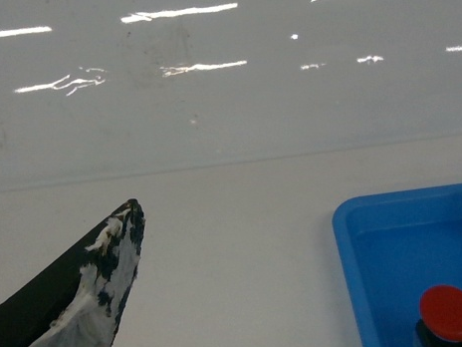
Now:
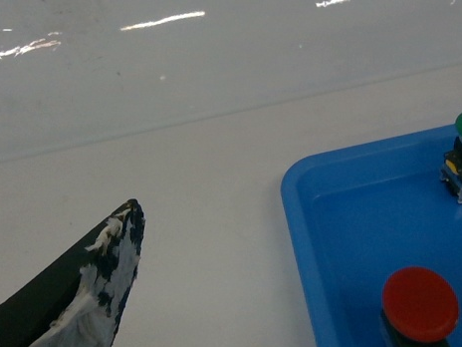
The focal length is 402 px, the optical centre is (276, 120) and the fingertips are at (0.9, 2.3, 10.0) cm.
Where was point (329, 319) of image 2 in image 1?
[374, 327]
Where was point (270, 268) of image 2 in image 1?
[321, 287]
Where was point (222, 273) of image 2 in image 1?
[279, 288]
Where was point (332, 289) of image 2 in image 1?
[375, 308]
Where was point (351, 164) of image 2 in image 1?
[393, 206]
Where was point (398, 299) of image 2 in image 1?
[432, 307]
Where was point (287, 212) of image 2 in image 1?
[337, 241]
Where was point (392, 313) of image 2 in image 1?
[426, 317]
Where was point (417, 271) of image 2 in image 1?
[448, 289]
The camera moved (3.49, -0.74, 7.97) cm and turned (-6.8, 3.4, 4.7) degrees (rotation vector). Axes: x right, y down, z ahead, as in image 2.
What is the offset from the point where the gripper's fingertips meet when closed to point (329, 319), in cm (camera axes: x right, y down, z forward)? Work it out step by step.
Match in image 1: (374, 327)
Lens distortion: small
With the camera's turn undone = (374, 327) rotated by (6.8, -3.4, -4.7) degrees = (358, 261)
Parallax in y = 261 - 319 = -58 px
Pixels from centre = 261 - 120 = 141 px
Depth = (focal length * move down - pixels from centre * move ahead) / parallax = (402 * (-0.74) - 141 * 7.97) / (-58) = (-297.48 - 1123.77) / (-58) = -1421.25 / (-58) = 24.5 cm
Right of the camera: about 3.2 cm
Down from the camera: about 12.3 cm
From the fingertips = (right, down, depth) - fingertips = (3.2, 12.3, 24.5) - (0.9, 2.3, 10.0) = (2.3, 10.0, 14.5) cm
Between the fingers? no
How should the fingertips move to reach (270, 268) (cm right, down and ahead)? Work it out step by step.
Match in image 1: (321, 287)
Lens distortion: small
With the camera's turn undone = (321, 287) rotated by (6.8, -3.4, -4.7) degrees = (307, 230)
Parallax in y = 230 - 268 = -38 px
Pixels from centre = 230 - 120 = 110 px
Depth = (focal length * move down - pixels from centre * move ahead) / parallax = (402 * (-0.74) - 110 * 7.97) / (-38) = (-297.48 - 876.7) / (-38) = -1174.18 / (-38) = 30.9 cm
Right of the camera: about -0.5 cm
Down from the camera: about 11.5 cm
From the fingertips = (right, down, depth) - fingertips = (-0.5, 11.5, 30.9) - (0.9, 2.3, 10.0) = (-1.4, 9.2, 20.9) cm
Between the fingers? no
